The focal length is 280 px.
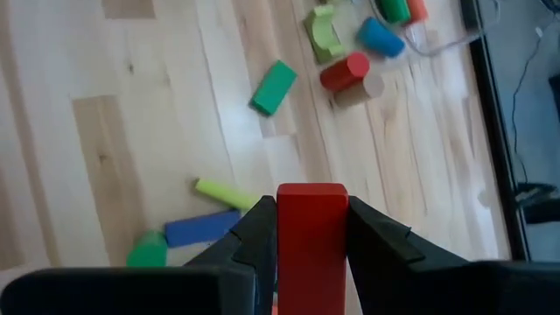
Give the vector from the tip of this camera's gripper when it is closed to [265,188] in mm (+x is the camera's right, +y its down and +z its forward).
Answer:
(-33, 16, 220)

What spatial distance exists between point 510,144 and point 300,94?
39.9 centimetres

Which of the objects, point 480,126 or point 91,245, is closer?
point 91,245

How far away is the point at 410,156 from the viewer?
418mm

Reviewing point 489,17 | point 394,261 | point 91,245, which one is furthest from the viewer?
point 489,17

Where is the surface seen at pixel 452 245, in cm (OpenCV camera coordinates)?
(26.2, 13.5, 44.0)

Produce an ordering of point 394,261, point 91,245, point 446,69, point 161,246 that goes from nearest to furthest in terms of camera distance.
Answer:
1. point 394,261
2. point 161,246
3. point 91,245
4. point 446,69

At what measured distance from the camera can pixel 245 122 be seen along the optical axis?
325 millimetres

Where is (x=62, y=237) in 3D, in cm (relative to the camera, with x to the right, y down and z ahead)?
(-20.0, 7.1, 25.2)

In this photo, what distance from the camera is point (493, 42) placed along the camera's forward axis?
48.6cm

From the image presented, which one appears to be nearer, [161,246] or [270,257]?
[270,257]

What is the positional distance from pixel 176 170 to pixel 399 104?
319mm

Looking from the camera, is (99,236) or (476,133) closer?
(99,236)

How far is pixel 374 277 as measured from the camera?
0.079 m

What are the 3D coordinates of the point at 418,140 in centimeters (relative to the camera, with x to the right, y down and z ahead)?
(20.1, -2.8, 42.6)

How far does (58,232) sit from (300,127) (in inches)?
10.44

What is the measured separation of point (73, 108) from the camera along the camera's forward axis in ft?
0.857

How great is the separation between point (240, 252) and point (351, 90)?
306 millimetres

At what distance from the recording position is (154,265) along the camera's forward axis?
0.740ft

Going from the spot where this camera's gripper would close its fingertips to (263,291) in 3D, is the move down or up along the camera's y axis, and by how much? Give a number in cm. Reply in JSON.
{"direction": "down", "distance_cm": 1.8}

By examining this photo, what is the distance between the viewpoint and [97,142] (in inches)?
10.51

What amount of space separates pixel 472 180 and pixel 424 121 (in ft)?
0.458

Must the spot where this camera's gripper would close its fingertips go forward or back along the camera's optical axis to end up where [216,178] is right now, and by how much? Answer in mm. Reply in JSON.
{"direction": "forward", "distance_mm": 199}

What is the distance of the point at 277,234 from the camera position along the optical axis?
0.096 metres

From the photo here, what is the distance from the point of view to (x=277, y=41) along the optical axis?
1.139ft

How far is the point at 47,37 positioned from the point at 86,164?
12.0 centimetres

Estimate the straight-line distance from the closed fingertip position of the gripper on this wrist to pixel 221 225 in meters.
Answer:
0.204
